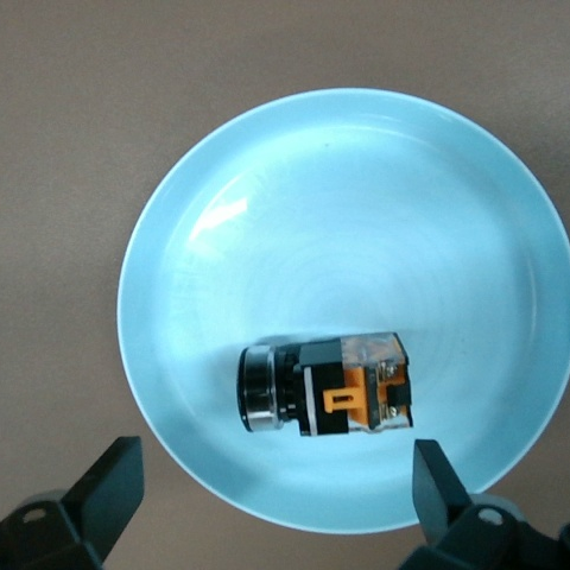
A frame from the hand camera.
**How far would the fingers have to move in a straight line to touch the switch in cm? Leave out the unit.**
3.3

